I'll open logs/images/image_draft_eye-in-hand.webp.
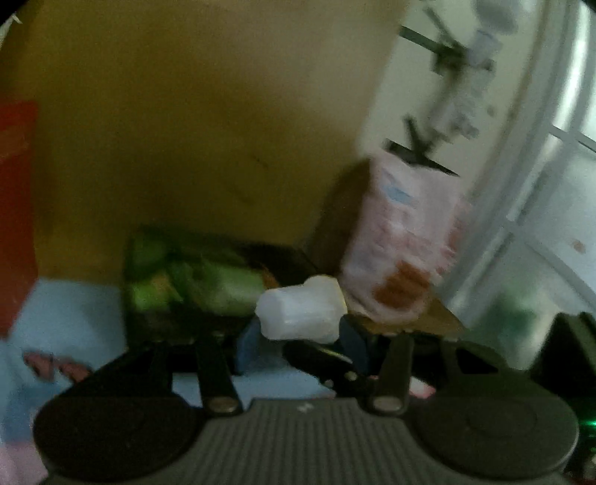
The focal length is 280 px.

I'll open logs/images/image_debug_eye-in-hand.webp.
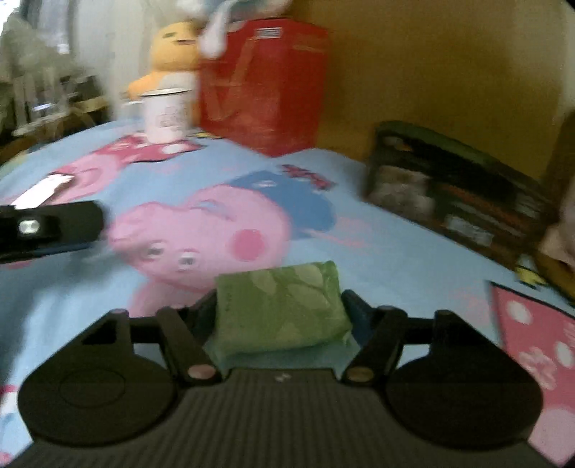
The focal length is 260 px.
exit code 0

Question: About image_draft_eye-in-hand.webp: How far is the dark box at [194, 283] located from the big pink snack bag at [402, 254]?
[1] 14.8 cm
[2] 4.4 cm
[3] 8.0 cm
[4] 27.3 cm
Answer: 4

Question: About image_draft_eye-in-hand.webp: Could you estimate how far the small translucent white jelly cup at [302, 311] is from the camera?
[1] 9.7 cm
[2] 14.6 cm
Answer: 2

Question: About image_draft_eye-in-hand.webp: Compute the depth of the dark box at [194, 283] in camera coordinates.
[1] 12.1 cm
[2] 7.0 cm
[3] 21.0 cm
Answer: 3

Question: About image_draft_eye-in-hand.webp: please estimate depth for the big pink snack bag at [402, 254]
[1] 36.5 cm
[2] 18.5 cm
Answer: 1

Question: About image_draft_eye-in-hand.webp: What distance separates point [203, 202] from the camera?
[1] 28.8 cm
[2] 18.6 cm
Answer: 1

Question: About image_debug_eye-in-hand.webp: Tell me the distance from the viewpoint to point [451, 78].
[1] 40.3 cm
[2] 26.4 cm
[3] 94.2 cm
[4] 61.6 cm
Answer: 2

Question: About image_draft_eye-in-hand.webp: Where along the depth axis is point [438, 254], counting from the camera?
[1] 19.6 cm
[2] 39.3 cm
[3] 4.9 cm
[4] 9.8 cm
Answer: 2

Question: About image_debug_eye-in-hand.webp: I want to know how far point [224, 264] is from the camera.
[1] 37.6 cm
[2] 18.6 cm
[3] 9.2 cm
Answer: 2

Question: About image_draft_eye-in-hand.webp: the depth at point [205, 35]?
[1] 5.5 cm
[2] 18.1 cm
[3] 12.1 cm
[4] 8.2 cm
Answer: 2

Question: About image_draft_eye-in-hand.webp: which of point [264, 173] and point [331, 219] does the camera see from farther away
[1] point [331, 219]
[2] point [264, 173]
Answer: 1

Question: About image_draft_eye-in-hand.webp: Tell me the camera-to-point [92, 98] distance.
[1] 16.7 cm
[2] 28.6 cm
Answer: 1

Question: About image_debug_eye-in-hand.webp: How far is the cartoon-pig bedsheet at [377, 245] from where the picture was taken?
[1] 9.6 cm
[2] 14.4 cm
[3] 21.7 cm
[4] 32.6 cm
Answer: 3

